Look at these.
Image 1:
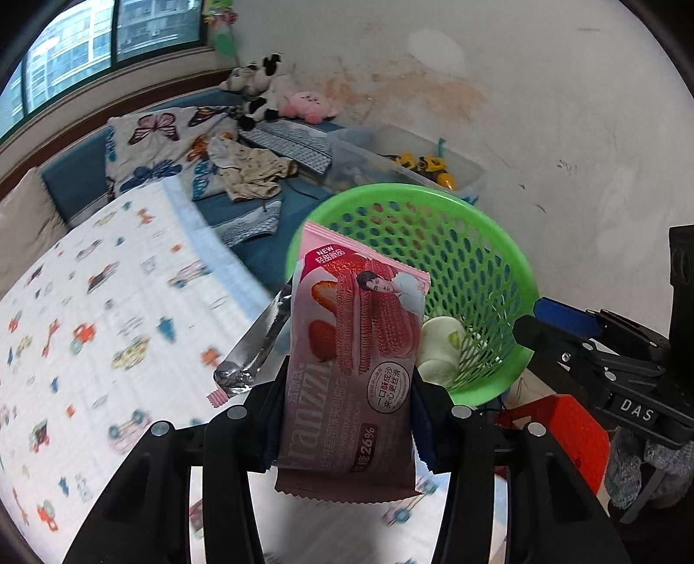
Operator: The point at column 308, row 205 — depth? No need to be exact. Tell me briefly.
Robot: 848 mm.
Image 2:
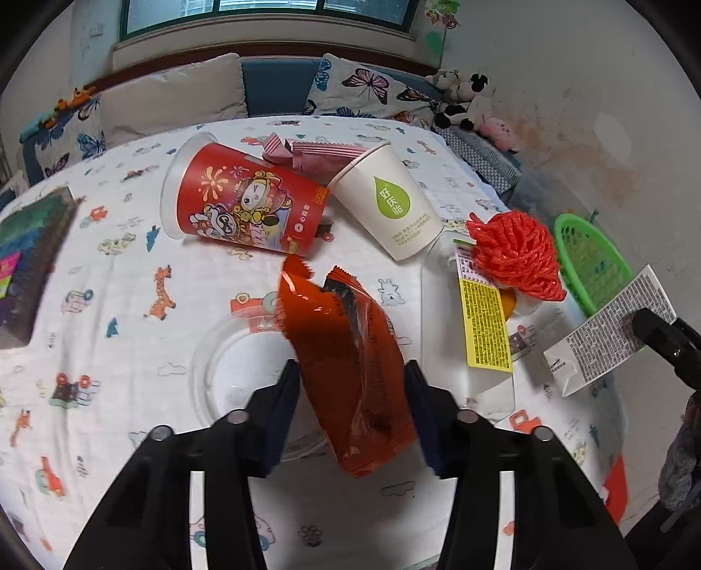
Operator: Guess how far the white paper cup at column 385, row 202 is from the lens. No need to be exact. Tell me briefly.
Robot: Approximately 184 mm.
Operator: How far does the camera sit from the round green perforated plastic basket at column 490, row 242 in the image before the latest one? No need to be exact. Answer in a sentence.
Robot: It's roughly 301 mm from the lens.
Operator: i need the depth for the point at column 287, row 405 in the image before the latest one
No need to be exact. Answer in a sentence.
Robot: It's 85 mm away.
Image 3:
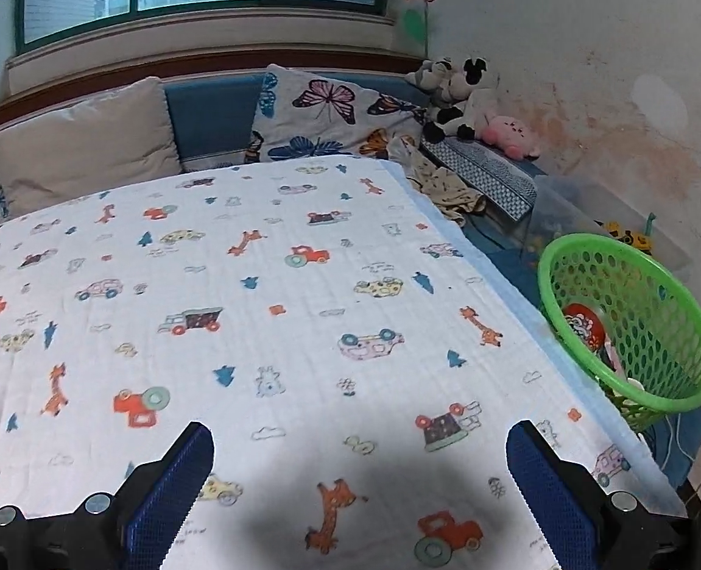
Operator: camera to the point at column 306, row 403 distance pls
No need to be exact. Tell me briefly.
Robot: 250 mm from the camera.
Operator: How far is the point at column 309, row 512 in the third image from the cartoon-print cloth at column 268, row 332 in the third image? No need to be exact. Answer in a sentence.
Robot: That's roughly 149 mm.
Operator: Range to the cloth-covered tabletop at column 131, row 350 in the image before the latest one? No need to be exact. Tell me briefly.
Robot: 142 mm or so.
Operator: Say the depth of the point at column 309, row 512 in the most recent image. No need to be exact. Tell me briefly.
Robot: Looks like 189 mm.
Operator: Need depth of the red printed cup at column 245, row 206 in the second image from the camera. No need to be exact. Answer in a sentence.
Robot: I'd say 162 mm.
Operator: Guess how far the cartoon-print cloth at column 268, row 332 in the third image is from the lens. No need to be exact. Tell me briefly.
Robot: Maybe 297 mm.
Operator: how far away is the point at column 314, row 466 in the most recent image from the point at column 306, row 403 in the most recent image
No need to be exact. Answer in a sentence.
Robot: It's about 47 mm.
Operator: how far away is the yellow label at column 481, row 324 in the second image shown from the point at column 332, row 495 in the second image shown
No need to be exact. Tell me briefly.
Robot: Approximately 132 mm.
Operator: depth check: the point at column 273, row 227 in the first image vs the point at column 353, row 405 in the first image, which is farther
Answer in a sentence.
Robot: The point at column 273, row 227 in the first image is farther.
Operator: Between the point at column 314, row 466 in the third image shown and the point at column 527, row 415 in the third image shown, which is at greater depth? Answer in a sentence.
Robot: The point at column 527, row 415 in the third image shown is deeper.
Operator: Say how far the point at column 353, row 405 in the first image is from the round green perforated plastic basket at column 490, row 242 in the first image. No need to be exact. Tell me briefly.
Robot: About 299 mm, straight-line.
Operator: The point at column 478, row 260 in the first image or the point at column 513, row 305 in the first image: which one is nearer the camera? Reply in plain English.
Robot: The point at column 513, row 305 in the first image, by the look of it.
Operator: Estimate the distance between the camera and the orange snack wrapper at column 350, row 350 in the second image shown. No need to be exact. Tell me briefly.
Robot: Somewhere near 116 mm.
